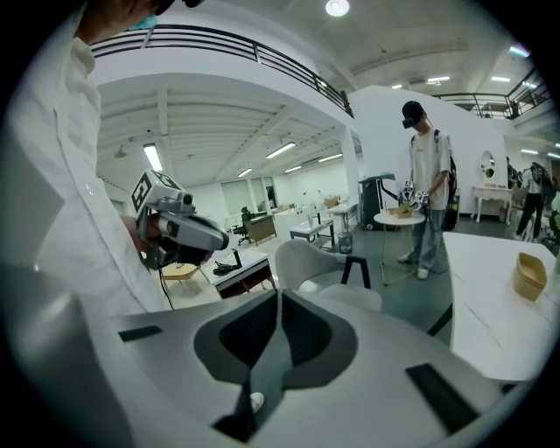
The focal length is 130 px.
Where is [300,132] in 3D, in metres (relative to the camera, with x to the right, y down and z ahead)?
(0.484, -2.500, 3.109)

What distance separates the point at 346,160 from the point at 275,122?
1829 millimetres

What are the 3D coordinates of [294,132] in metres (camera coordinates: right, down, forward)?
(0.310, -2.431, 3.032)

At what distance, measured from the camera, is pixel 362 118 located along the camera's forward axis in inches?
105.55

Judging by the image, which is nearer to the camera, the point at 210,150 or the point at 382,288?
the point at 382,288

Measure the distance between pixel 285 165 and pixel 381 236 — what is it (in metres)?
4.605

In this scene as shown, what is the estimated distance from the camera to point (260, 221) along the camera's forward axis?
387.1 cm

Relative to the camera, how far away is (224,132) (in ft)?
7.554

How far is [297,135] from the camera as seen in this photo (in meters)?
3.240

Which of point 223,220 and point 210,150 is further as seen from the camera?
point 223,220

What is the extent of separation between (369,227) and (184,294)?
388.8 cm

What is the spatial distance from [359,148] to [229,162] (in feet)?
14.738

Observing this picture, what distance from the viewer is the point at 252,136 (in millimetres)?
2757

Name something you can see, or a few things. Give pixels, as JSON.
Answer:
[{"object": "person", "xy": [430, 189]}]

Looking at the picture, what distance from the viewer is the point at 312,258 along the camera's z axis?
78.6 cm

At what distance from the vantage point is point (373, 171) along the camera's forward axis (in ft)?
9.754

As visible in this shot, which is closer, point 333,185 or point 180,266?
point 180,266

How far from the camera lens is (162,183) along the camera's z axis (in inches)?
6.65
